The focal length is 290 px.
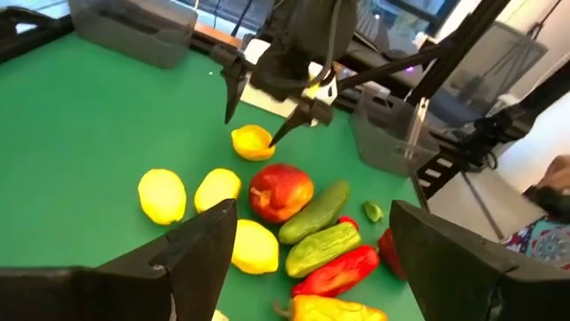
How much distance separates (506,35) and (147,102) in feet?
8.692

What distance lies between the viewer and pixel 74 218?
0.295 m

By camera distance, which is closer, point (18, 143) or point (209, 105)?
point (18, 143)

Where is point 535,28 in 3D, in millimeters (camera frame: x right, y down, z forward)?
(2351, -1276, 2707)

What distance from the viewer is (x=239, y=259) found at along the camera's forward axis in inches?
11.90

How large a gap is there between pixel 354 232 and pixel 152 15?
2.032ft

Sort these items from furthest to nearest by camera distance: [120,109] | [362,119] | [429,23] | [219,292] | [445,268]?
1. [429,23]
2. [362,119]
3. [120,109]
4. [219,292]
5. [445,268]

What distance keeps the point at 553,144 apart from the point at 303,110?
2951mm

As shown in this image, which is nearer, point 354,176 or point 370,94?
point 354,176

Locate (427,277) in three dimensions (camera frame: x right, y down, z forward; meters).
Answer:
(0.040, 0.032, 0.081)

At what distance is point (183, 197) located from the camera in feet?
1.060

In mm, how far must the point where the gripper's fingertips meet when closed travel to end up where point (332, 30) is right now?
231

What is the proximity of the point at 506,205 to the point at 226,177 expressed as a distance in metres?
2.848

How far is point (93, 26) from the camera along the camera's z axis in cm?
50.4

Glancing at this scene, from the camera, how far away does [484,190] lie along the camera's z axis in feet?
8.134

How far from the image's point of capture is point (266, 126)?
54.5 centimetres

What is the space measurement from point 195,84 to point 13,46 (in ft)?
0.858

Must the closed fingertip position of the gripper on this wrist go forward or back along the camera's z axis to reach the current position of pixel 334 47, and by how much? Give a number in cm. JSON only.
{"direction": "forward", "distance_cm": 18.4}

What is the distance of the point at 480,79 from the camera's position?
7.784 ft

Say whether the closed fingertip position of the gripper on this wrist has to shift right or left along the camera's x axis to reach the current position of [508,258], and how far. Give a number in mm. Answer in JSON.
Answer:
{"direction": "right", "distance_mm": 40}

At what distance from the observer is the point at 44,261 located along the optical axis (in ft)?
0.848

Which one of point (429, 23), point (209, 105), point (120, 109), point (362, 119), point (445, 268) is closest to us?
point (445, 268)

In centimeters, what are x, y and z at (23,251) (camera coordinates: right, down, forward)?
(-23.9, 8.0, 25.8)

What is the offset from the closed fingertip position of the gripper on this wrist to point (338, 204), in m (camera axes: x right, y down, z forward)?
(0.060, 0.037, 0.287)

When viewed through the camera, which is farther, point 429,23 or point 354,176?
point 429,23

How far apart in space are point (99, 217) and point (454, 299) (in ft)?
1.113

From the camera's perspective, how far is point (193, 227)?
0.081 m
